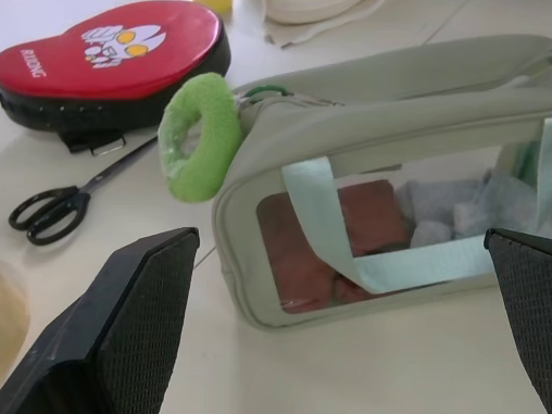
Prompt: Please verify whether the lens is less than 0.53 m from the fuzzy lime-green plush keychain at (200, 135). True or false?
Response: True

Prompt: Given the point at (61, 204) and the point at (384, 347), return the one farther from the camera. Answer in a sentence.
Response: I'd go with the point at (61, 204).

Prompt: Compute the depth of the point at (247, 173) in camera coordinates. Report lengths in metres. Tell me briefly.
Response: Estimated at 0.210 m.

Prompt: Give the depth of the point at (499, 116) relative to the camera. Report lengths in metres. Answer in a sentence.
Response: The camera is 0.209 m from the point at (499, 116).

Prompt: How much farther from the camera is the point at (331, 11) than the point at (222, 211) in metres? Tell me briefly.
Response: Around 0.347 m deeper.

Prompt: I'm wondering how far the point at (61, 204) is from the fuzzy lime-green plush keychain at (200, 135). Report lengths in metres. Answer in a sentence.
Response: My estimate is 0.227 m.

Prompt: How far back from the lens is the point at (160, 378) in metres? Tell me briefly.
Response: 0.078 m or so.

Prompt: Taking depth into account, what's the distance between the point at (331, 11) and the point at (222, 211) in metres? Tell me briefly.
Response: Somewhere around 0.447 m.

